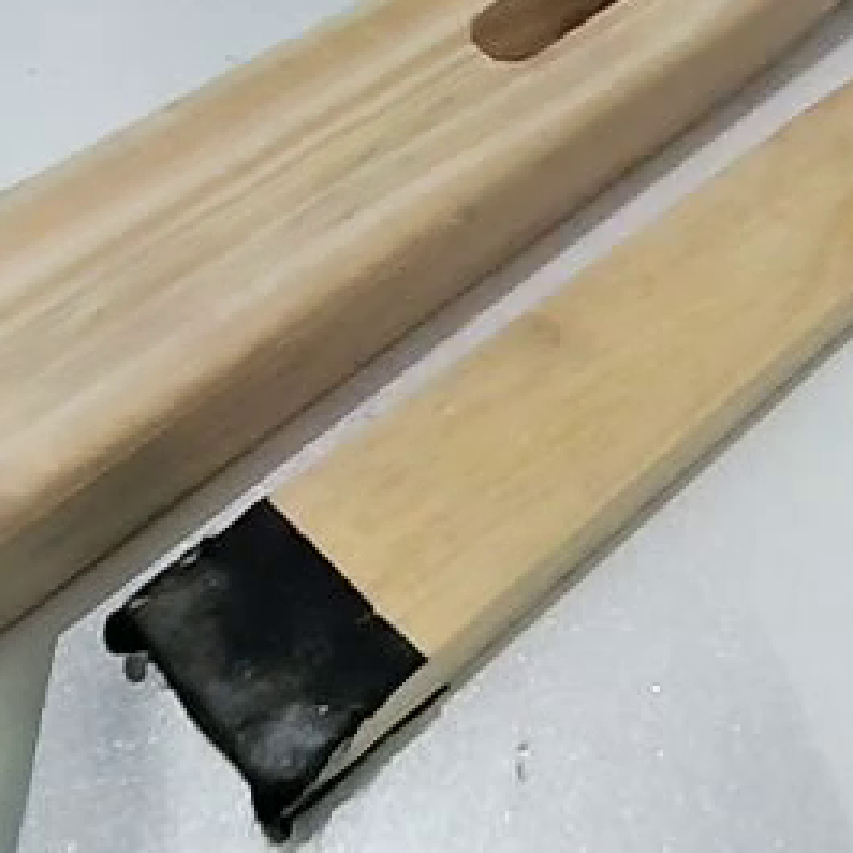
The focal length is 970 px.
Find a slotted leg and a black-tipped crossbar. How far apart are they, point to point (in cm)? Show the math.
Slotted leg: pixel (365, 156), depth: about 13.1 cm
Black-tipped crossbar: pixel (655, 349), depth: about 12.4 cm
Offset in the image plane: about 4.6 cm
Depth offset = 13.1 - 12.4 = 0.7 cm
Straight-line distance = sqrt(offset in the image plane^2 + depth offset^2) = sqrt(4.6^2 + 0.7^2) = 4.7 cm
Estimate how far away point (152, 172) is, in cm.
12.8
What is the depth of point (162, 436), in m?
0.111
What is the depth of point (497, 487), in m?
0.113
